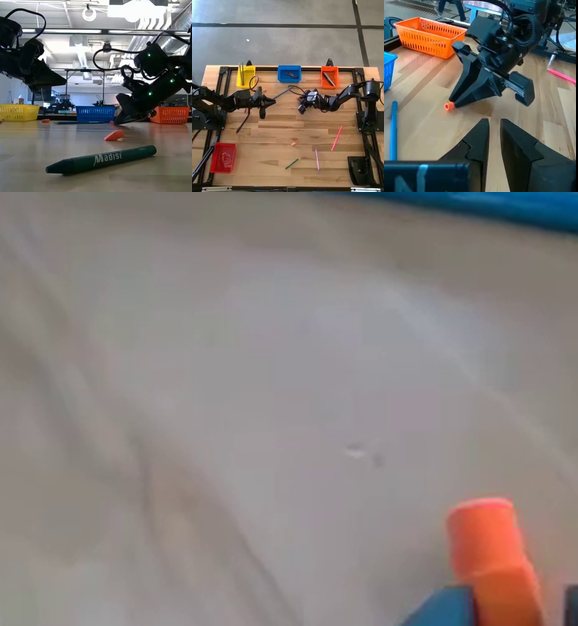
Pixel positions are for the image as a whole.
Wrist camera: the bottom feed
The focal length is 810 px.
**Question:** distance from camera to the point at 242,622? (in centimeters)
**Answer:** 11.5 centimeters

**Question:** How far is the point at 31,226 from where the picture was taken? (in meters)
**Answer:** 0.188 meters

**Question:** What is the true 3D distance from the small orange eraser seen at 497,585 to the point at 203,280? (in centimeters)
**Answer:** 9.1 centimeters

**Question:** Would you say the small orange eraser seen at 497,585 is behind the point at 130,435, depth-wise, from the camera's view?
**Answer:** no

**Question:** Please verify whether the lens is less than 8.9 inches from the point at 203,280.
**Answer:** yes

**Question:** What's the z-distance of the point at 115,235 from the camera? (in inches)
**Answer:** 7.1 inches

